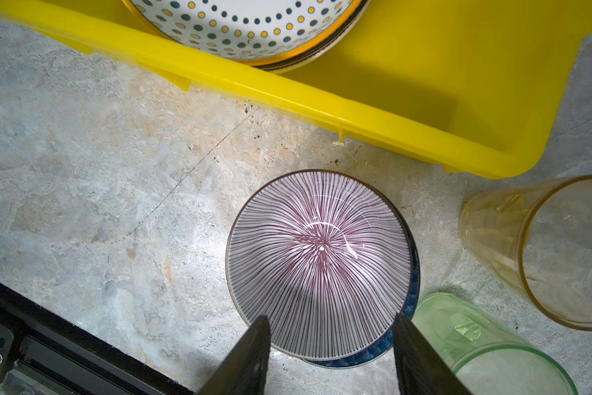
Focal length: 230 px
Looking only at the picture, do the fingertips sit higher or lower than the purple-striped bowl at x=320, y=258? Lower
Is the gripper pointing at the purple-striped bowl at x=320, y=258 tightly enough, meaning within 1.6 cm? No
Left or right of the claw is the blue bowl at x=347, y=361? Right
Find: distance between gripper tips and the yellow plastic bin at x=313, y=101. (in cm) 10.3 cm
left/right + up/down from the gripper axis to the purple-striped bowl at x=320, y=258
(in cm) Left 0.6 cm, then down 3.6 cm
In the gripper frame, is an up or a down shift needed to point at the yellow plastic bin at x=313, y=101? Up
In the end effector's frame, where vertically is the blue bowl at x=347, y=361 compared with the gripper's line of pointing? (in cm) Down 6.4 cm
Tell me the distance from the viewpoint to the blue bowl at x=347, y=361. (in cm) 14.4 cm
